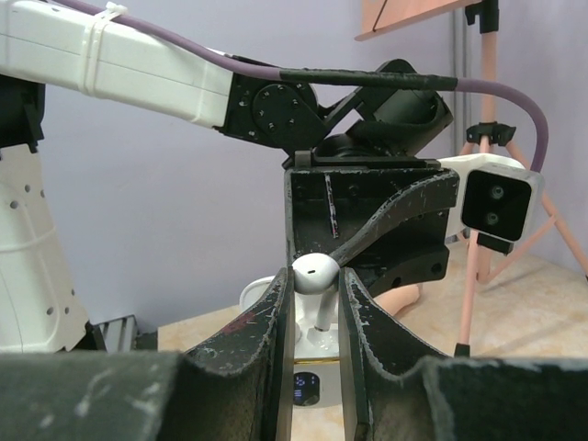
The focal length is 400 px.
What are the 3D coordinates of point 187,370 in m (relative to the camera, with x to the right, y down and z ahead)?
(-0.009, 0.013, 0.035)

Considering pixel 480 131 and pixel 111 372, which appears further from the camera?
pixel 480 131

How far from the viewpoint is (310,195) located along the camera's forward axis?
22.0 cm

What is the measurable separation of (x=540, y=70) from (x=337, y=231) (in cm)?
68.3

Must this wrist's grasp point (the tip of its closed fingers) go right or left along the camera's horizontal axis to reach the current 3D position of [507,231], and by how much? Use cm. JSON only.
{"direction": "right", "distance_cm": 12.4}

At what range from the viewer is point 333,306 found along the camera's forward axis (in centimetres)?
14.9

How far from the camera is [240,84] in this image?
282 mm

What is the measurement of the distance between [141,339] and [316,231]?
602mm

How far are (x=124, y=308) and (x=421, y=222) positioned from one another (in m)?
0.655

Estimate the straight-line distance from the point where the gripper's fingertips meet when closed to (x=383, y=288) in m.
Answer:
0.085

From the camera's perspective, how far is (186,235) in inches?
29.10

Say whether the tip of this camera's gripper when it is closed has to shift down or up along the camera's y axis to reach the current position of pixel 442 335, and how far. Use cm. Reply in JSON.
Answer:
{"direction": "down", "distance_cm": 14.6}

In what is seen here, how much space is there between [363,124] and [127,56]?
17.4 centimetres

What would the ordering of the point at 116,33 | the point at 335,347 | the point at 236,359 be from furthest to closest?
1. the point at 116,33
2. the point at 335,347
3. the point at 236,359

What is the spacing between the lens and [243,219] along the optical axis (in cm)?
76.2

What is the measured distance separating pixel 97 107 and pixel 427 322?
24.09 inches

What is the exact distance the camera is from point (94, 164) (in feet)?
2.192

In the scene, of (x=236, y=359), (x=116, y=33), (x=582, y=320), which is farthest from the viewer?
(x=582, y=320)

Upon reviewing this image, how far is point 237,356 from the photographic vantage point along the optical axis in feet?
0.242

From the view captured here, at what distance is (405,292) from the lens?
0.622 m

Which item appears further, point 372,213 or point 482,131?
point 482,131

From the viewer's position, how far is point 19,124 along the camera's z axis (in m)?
0.352

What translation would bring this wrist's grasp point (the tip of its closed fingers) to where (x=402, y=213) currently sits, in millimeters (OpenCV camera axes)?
(49, -25, 61)

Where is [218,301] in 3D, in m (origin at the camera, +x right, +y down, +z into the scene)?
(-0.145, 0.158, 0.788)

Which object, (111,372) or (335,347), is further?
(335,347)

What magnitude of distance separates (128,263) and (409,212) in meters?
0.627

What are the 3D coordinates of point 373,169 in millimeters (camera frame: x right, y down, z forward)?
(48, -31, 235)
